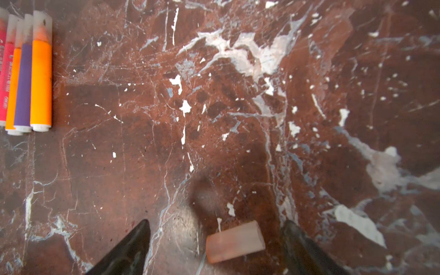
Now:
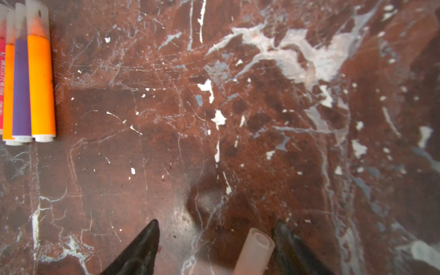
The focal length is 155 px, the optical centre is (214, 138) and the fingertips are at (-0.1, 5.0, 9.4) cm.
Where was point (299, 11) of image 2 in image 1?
[249, 18]
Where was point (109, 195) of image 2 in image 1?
[93, 177]
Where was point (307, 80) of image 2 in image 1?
[254, 73]
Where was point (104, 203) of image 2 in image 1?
[88, 184]
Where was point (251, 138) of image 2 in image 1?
[210, 122]
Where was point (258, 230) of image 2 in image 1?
[215, 202]
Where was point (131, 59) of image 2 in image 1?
[117, 59]
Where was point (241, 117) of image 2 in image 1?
[203, 105]
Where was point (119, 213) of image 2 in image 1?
[100, 193]
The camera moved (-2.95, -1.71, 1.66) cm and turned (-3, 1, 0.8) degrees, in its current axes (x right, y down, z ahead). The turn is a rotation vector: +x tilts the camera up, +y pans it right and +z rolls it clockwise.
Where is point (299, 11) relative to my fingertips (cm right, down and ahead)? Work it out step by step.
Same point in image 1: (249, 18)
Lens distortion: small
Without the rotation = (249, 18) rotated by (3, -1, -0.8) degrees = (246, 4)
Parallax in x = 246 - 299 = -53 px
Pixels from centre = 246 - 214 = 32 px
Depth = (focal length × move right - pixels from centre × move ahead) / parallax = (155 × (-2.95) - 32 × 1.66) / (-53) = (-457.25 - 53.12) / (-53) = -510.37 / (-53) = 9.6 cm
Right of the camera ≈ 5.3 cm
Down from the camera ≈ -7.4 cm
From the fingertips = (right, down, depth) - fingertips = (5.3, -7.4, 9.6) - (-0.1, 5.0, 9.4) = (5.4, -12.4, 0.2) cm
If I closed now, would that point be between the fingertips? no
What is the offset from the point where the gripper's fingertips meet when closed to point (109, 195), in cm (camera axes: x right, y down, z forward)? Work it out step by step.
Same point in image 1: (93, 177)
Lens distortion: small
Without the rotation = (93, 177) rotated by (3, -1, -0.8) degrees = (91, 171)
Parallax in y = 171 - 195 = -24 px
Pixels from centre = 171 - 138 = 33 px
Depth = (focal length × move down - pixels from centre × move ahead) / parallax = (155 × (-1.71) - 33 × 1.66) / (-24) = (-265.05 - 54.78) / (-24) = -319.83 / (-24) = 13.3 cm
Right of the camera ≈ -9.0 cm
Down from the camera ≈ 4.5 cm
From the fingertips = (right, down, depth) - fingertips = (-9.0, 4.5, 13.3) - (-0.1, 5.0, 9.4) = (-8.9, -0.5, 3.9) cm
If I closed now, would that point be between the fingertips? no
